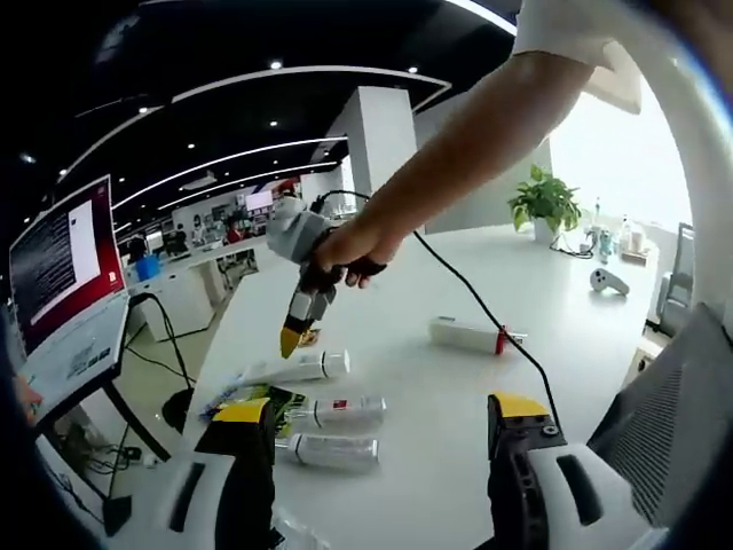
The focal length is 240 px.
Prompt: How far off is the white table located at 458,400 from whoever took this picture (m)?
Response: I'd estimate 0.267 m.

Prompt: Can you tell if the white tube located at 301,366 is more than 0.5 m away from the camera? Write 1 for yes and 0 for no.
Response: 0

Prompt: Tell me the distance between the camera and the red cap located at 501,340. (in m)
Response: Its depth is about 0.324 m.

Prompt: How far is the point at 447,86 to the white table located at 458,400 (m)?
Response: The distance is about 3.910 m.

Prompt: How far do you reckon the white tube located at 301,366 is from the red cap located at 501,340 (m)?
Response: They're about 0.305 m apart.

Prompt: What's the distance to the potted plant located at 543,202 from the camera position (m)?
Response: 0.863 m or so.

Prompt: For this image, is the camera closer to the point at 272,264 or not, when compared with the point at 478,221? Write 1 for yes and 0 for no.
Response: 1

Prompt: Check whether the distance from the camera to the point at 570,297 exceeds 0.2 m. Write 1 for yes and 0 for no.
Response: 1

